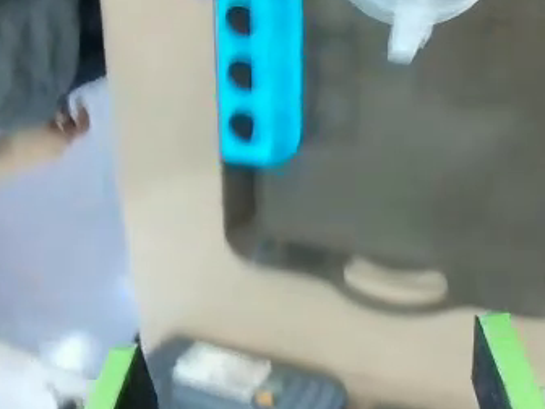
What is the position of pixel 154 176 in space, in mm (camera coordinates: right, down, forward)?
(-107, -26, 532)

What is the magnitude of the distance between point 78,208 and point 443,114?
1627mm

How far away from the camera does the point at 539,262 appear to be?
1.385 ft

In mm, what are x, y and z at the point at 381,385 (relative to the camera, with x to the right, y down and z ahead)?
(103, 170, 530)

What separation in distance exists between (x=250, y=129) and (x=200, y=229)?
0.146m

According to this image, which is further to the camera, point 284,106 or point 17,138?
point 17,138

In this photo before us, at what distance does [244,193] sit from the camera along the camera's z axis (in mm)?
483

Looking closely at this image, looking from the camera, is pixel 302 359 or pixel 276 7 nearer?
pixel 276 7

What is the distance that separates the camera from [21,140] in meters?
0.636

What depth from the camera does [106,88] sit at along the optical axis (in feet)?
5.292

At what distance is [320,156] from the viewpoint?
1.501 feet

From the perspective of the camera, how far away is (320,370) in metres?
0.551

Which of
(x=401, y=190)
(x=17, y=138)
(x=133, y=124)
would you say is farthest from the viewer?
(x=17, y=138)

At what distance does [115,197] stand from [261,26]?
1471 mm

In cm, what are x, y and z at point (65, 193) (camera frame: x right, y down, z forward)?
(-67.5, -3.1, 184.9)

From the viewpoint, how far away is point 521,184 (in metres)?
0.405

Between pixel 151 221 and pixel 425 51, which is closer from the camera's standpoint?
pixel 425 51

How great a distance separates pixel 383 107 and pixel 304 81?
0.207 feet

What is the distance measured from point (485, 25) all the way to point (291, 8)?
0.135 meters

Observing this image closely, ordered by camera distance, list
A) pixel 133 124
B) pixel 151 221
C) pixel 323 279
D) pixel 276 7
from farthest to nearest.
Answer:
pixel 151 221 > pixel 133 124 > pixel 323 279 > pixel 276 7

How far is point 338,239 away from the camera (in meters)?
0.482

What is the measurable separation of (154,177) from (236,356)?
19.3 centimetres

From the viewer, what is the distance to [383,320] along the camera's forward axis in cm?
50.1
